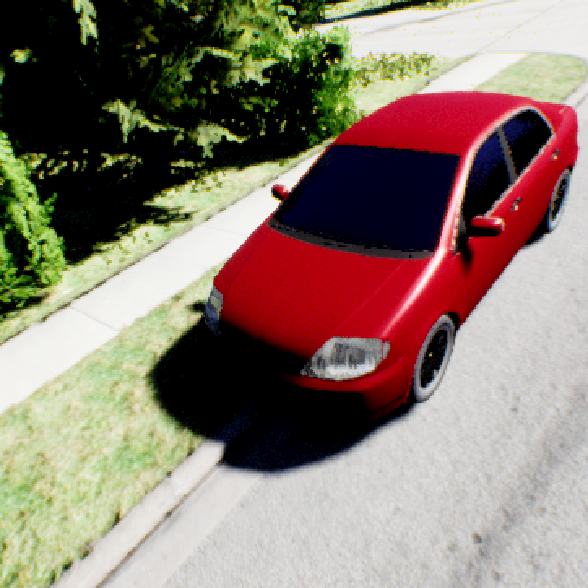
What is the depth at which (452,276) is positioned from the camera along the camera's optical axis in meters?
3.96

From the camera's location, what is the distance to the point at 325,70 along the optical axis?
9016 mm

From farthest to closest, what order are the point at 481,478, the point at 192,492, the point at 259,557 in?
the point at 192,492 → the point at 481,478 → the point at 259,557

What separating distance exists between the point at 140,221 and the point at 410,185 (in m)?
5.10

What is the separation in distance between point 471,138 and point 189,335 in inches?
125

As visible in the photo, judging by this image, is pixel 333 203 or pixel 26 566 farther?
pixel 333 203

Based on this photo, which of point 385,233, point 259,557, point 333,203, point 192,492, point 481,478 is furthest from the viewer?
point 333,203

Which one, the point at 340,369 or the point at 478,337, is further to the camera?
the point at 478,337

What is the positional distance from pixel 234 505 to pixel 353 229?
2.31 meters

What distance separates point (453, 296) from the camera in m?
4.01

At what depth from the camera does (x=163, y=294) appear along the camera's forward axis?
6.01m

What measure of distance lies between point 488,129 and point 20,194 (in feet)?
16.7

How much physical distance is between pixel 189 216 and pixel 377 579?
6166 millimetres

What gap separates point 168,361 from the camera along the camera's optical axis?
4.93 metres

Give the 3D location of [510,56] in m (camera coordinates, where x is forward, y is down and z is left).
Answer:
(12.91, -5.73, -5.19)

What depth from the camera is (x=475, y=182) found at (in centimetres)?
433

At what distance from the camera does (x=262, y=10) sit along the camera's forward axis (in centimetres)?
719

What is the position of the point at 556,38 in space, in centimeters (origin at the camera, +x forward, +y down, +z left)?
(1385, -657, -671)

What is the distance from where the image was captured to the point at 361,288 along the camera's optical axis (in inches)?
150

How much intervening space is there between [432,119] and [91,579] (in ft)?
15.0

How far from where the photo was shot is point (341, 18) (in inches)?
1006

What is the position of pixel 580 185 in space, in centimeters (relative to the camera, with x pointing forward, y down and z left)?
(690, -138, -366)

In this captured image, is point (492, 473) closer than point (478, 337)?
Yes
